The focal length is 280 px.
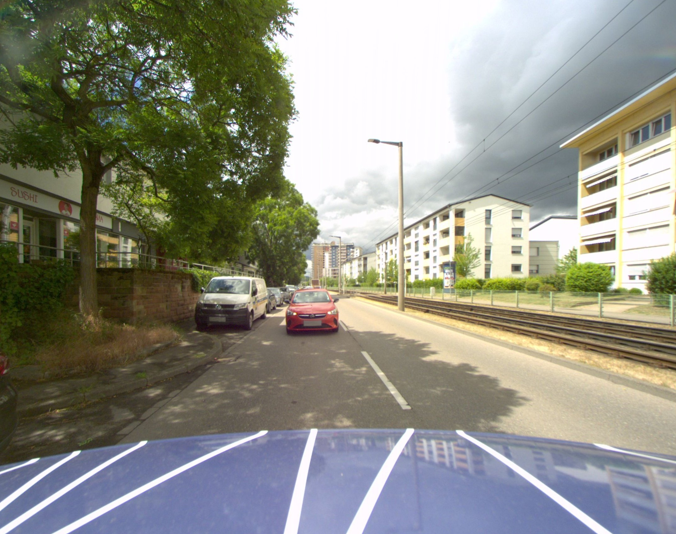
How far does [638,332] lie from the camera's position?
10614mm

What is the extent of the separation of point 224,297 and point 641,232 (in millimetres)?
30622

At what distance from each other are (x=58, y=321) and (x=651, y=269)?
23.6m

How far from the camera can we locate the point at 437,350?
7118mm

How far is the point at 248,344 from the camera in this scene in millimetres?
7951

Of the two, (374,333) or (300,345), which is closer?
(300,345)

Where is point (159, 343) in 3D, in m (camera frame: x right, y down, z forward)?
(-4.10, 1.75, 6.05)

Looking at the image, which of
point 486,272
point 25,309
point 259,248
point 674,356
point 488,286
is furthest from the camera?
point 486,272

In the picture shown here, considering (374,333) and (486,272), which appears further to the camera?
(486,272)

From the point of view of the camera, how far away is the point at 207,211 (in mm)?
4916

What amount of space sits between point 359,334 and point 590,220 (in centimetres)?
3062

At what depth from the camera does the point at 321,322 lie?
27.9 feet

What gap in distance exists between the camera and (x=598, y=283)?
2220cm

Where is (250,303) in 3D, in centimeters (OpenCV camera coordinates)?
(-317, 130, 982)

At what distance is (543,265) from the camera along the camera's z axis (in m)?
47.4

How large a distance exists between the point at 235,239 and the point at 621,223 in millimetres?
31024

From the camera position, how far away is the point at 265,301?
13078 millimetres

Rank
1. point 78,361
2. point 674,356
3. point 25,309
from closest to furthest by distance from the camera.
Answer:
point 78,361, point 25,309, point 674,356

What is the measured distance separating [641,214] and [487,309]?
15454mm

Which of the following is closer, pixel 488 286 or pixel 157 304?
pixel 157 304

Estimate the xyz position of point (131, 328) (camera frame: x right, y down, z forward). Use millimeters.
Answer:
(-5556, 1637, 7055)

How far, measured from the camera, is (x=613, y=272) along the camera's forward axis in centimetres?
2570

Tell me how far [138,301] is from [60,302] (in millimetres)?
1630
